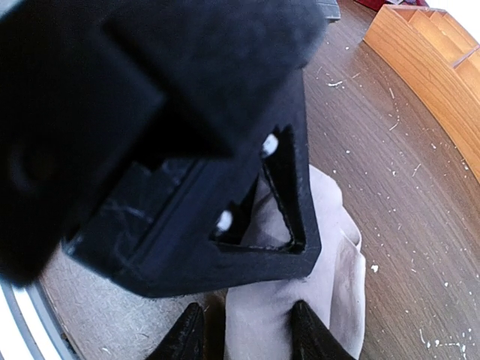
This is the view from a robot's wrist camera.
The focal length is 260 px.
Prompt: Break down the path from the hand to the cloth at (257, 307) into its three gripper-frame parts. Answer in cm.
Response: right 0.4 cm, up 0.2 cm, forward 0.2 cm

